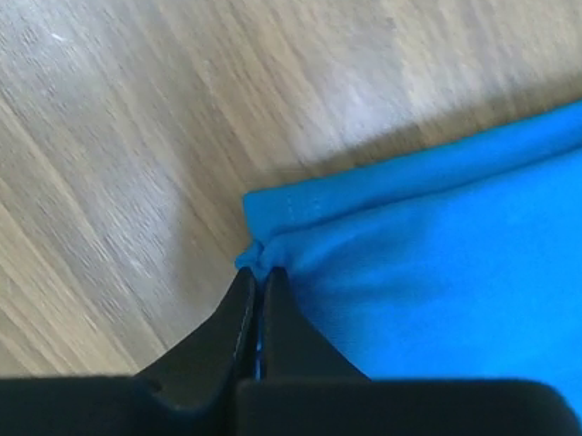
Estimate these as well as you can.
Tell me the distance from the viewpoint to point (x=517, y=184). Reply in plain English. Answer: It's roughly 0.143m from the lens.
Compared with point (x=421, y=353), is point (x=175, y=384) farther from the camera? Reply YES or NO. Answer: NO
From the camera, how far is point (x=332, y=150)? Reply in plain English. Answer: The depth is 0.148m.
How far off is point (x=531, y=244) from whoever took this picture? Reply in plain English. Answer: I'd say 0.149m.
